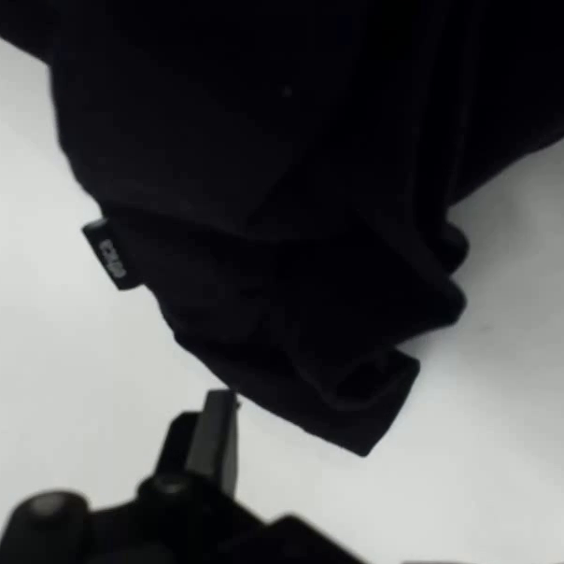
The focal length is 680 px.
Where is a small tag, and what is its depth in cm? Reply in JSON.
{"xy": [107, 250], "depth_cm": 21.1}
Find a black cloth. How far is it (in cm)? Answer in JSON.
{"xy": [281, 127], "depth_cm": 13.5}
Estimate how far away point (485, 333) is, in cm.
21.7
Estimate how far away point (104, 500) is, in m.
0.255
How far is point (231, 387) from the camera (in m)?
0.221
